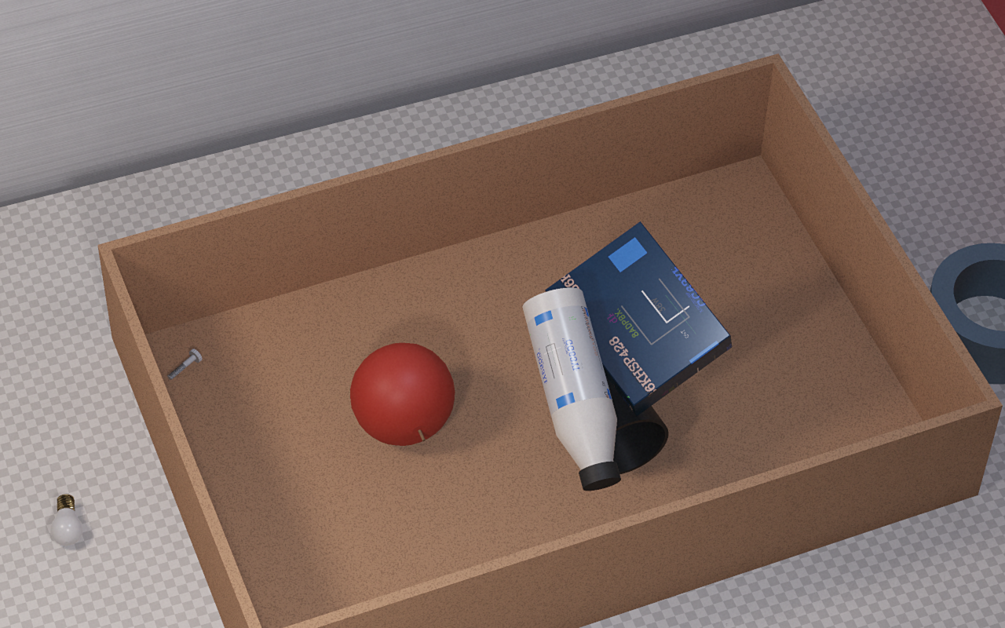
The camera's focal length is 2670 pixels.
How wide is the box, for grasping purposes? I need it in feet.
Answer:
0.3 feet
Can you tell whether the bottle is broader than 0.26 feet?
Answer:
no
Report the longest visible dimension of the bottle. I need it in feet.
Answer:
0.5 feet
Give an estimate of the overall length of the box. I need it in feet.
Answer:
0.4 feet
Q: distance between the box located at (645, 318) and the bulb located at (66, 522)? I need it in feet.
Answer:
1.6 feet
